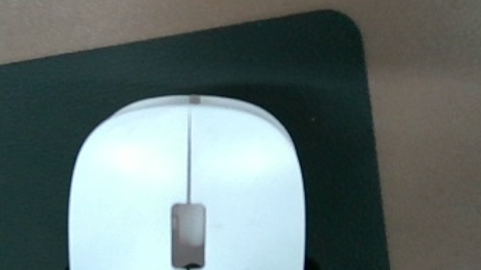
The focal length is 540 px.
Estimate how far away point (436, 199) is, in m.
0.170
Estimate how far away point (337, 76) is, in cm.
16.3
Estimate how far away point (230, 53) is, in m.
0.163
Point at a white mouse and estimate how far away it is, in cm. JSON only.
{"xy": [189, 217], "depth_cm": 12.8}
